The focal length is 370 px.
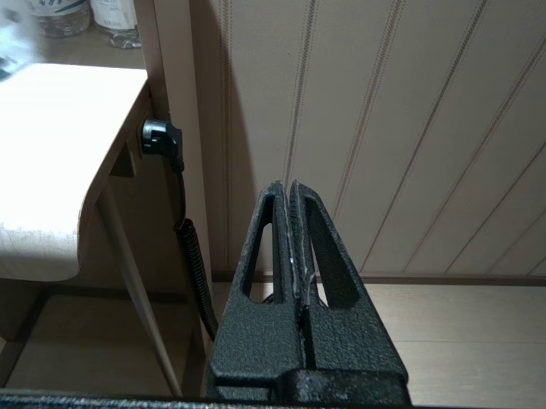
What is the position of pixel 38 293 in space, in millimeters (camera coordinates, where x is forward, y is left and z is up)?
(1053, 698, -267)

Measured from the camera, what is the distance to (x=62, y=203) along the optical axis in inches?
9.92

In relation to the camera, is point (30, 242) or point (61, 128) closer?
point (30, 242)

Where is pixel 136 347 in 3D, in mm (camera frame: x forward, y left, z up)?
(991, 378, -395)

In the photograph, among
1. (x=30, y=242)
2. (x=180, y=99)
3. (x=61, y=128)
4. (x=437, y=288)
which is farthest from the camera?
(x=437, y=288)

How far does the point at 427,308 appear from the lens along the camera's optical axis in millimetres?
1058

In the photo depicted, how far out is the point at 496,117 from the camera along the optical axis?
689 millimetres

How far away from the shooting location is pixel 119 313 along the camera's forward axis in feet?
3.43

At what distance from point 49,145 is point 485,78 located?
65.9 centimetres

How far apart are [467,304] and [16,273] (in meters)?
1.13

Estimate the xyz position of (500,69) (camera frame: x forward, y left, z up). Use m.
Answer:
(0.618, -0.374, 0.224)

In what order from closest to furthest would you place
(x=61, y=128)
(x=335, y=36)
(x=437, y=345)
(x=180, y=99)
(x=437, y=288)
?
(x=61, y=128)
(x=180, y=99)
(x=335, y=36)
(x=437, y=345)
(x=437, y=288)

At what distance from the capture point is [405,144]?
0.73 metres

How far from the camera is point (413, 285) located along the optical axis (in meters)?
1.10

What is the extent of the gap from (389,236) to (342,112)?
0.42 m

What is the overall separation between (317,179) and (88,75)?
534 millimetres

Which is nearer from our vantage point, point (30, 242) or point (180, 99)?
point (30, 242)

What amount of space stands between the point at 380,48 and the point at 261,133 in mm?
249

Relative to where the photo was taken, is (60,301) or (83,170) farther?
(60,301)

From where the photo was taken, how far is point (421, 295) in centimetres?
108.2

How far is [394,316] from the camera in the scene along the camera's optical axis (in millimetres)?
1038

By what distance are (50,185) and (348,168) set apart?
0.61 m

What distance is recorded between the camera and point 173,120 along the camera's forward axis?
42.2 centimetres
